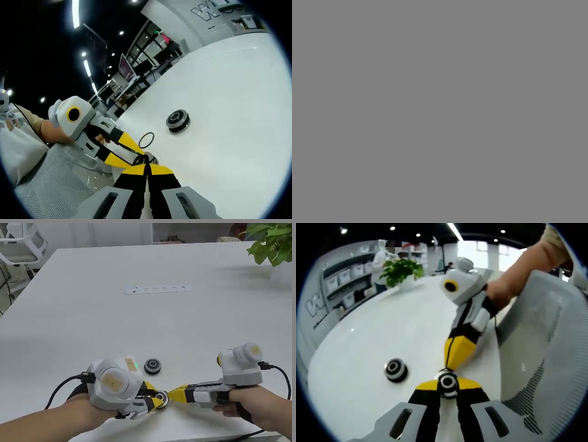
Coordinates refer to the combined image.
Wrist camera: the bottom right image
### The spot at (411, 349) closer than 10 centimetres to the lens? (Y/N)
N

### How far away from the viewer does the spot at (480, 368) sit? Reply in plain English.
Roughly 15.2 centimetres.

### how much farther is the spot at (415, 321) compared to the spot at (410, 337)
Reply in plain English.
It's 5.7 centimetres farther away.

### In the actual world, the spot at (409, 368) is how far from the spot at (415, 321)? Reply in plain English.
Best guess: 16.3 centimetres.

